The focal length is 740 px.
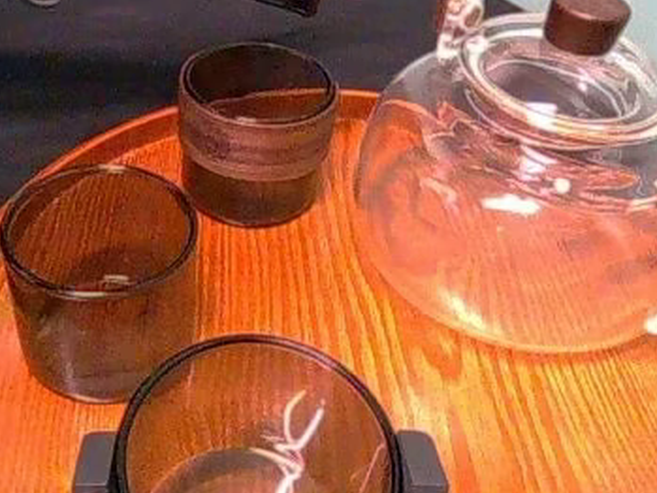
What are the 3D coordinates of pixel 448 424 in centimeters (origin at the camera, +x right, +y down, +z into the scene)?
(4.3, 6.5, 27.8)

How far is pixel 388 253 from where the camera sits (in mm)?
307

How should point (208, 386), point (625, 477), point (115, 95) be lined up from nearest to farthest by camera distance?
point (208, 386), point (625, 477), point (115, 95)

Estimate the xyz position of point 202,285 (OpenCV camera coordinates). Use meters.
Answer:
(-0.054, 0.016, 0.313)

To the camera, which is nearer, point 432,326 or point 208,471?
point 208,471

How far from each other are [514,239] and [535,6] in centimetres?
35.5

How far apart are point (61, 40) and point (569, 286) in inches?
13.61

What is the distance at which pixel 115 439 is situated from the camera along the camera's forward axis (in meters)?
0.169

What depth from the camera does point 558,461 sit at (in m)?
0.273

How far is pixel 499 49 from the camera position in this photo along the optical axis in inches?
11.53

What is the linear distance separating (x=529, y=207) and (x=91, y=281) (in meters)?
0.172

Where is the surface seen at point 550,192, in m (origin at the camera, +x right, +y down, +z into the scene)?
(0.077, -0.019, 0.271)

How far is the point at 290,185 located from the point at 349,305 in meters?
0.061

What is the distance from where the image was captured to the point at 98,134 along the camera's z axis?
0.387 meters

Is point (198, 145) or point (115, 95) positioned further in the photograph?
point (115, 95)

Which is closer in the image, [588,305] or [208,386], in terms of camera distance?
[208,386]

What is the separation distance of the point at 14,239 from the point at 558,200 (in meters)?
0.189

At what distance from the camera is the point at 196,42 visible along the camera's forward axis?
18.73 inches

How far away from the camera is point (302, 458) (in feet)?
0.677

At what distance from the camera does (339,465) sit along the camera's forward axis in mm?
197

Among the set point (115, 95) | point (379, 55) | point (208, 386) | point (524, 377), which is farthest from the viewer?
point (379, 55)

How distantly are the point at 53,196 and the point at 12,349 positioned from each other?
2.45 inches

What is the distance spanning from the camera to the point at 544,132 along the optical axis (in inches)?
10.66
